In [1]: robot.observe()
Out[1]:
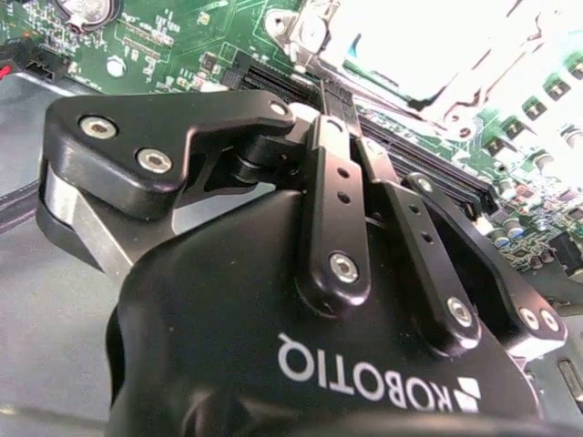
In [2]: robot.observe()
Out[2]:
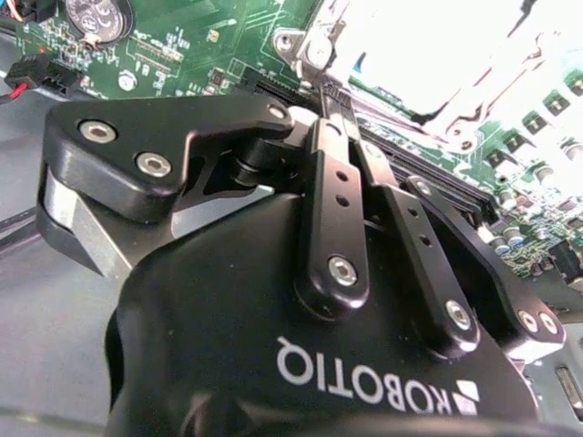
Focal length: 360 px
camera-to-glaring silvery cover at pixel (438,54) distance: 12.7 cm
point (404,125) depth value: 14.9 cm
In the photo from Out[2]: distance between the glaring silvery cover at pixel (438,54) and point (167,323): 12.5 cm
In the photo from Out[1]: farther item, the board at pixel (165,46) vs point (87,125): The board at pixel (165,46)
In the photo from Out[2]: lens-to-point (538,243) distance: 19.5 cm
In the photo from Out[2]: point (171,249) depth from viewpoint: 7.1 cm
